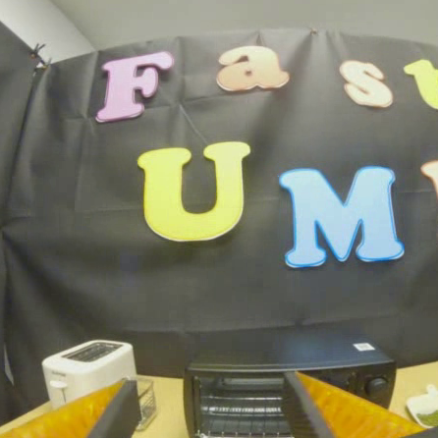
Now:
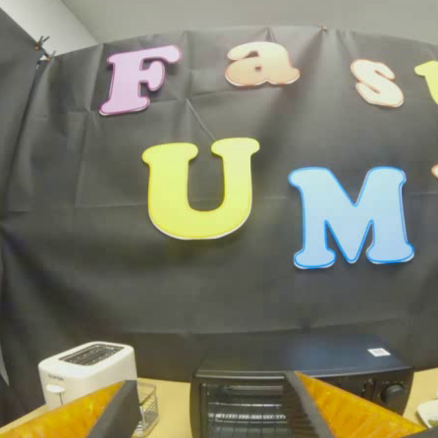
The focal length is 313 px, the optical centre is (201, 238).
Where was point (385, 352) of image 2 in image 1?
[370, 346]
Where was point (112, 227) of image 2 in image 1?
[110, 230]
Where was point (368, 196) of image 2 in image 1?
[357, 196]
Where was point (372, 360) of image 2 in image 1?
[357, 355]
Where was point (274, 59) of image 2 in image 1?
[264, 63]
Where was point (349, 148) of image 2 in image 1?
[338, 149]
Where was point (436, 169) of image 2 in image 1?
[425, 167]
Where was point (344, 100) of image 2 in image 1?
[333, 102]
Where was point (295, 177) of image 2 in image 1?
[285, 178]
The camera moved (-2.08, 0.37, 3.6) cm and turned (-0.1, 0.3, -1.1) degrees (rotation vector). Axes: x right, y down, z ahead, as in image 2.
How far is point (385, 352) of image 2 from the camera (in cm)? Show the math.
In image 1: (370, 346)
Lens distortion: too large to triangulate
Depth by eye ≈ 44.9 cm
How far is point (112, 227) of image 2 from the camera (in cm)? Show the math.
In image 1: (110, 230)
Lens distortion: small
With the camera's turn undone = (110, 230) rotated by (0.1, -0.3, 1.1) degrees = (108, 228)
Parallax in x = 108 - 112 = -4 px, too small to triangulate
Depth by eye ≈ 90.0 cm
